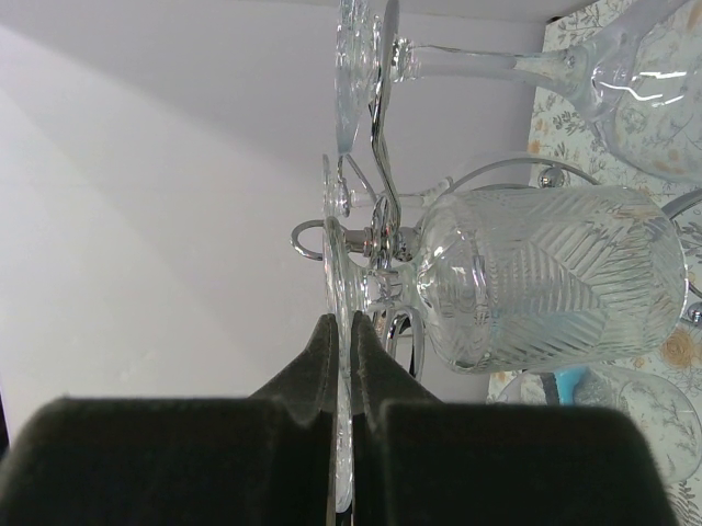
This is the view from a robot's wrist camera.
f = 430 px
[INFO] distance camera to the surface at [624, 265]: 13.4 centimeters.
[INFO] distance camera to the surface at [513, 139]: 74.7 centimeters.
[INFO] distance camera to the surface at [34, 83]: 66.1 centimeters.
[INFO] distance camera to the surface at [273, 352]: 83.4 centimeters.
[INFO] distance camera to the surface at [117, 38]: 65.2 centimeters.
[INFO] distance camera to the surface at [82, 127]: 68.6 centimeters.
